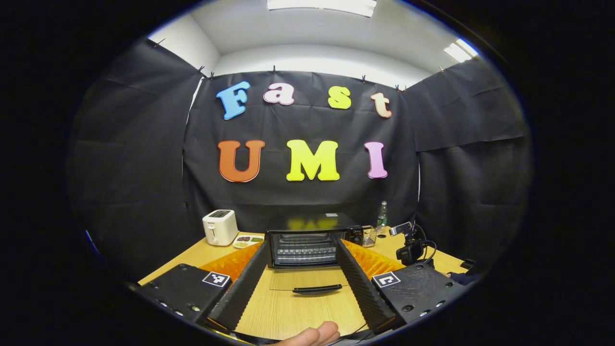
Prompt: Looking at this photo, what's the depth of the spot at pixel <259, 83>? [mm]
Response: The depth is 932 millimetres.

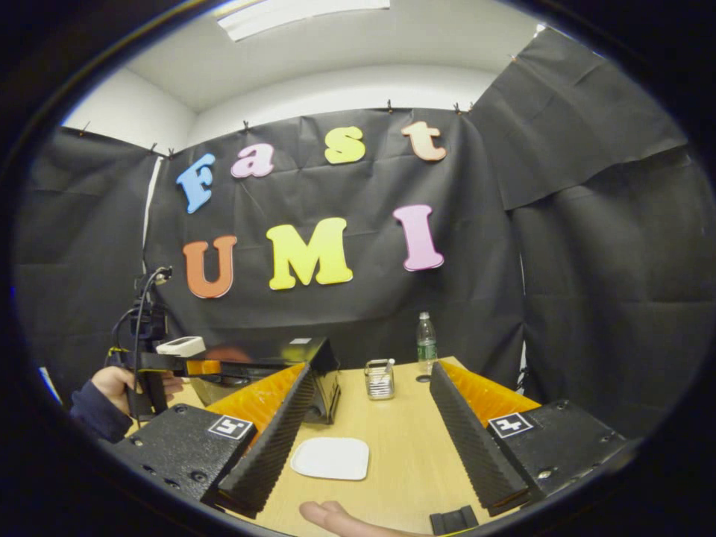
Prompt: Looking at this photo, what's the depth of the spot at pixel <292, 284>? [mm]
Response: The depth is 948 millimetres.

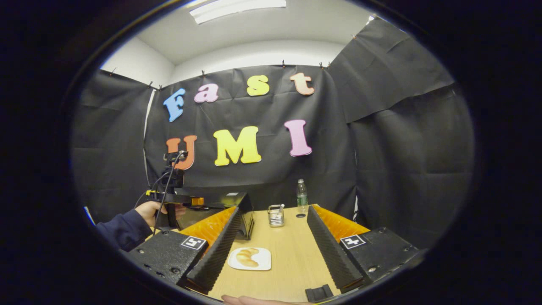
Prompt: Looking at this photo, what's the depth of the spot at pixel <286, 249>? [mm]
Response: The depth is 366 millimetres.

